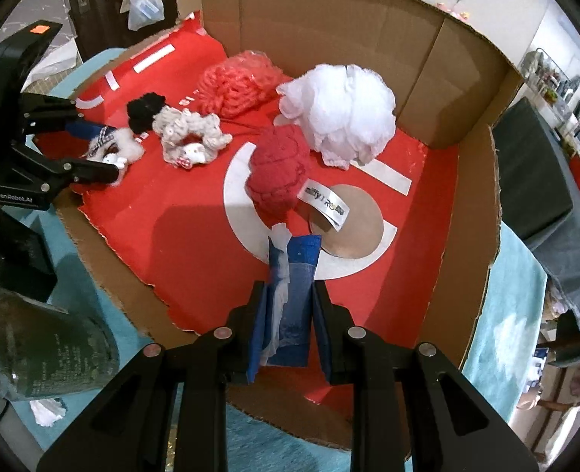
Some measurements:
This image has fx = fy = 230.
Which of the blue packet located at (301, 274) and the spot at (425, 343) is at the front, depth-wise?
The spot at (425, 343)

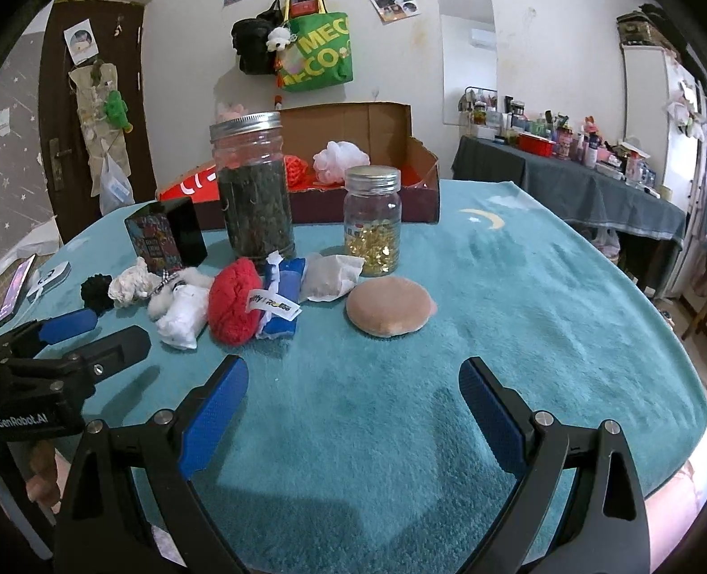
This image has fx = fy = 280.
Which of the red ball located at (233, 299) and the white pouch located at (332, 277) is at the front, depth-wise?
The red ball

